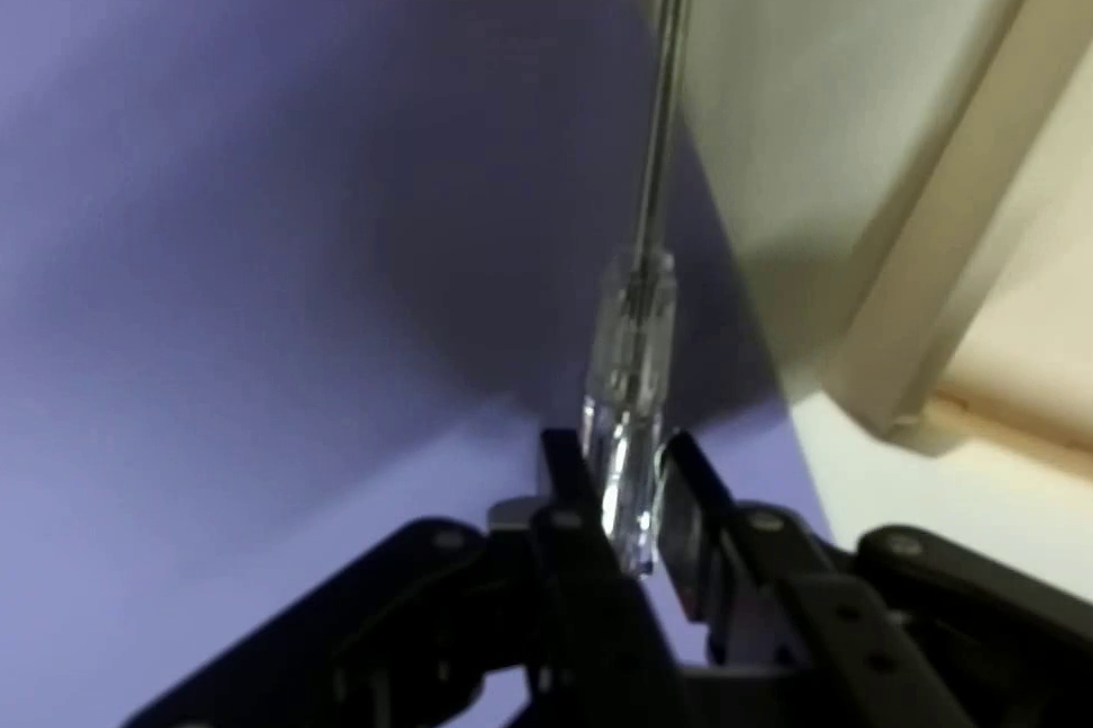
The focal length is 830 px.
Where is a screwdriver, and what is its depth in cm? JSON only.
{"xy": [639, 312], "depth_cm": 15.9}
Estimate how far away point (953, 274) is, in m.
0.148
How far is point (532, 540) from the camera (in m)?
0.123
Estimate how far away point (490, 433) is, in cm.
17.6
